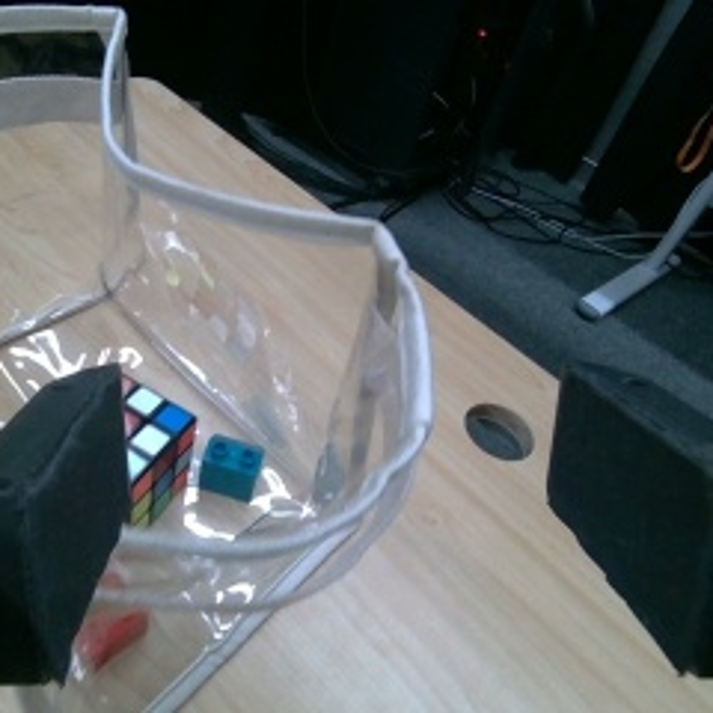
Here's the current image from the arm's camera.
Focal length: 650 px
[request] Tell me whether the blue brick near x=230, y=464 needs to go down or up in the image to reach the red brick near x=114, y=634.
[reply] down
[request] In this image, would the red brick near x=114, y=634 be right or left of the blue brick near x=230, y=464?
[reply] left
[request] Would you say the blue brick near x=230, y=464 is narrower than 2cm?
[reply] no
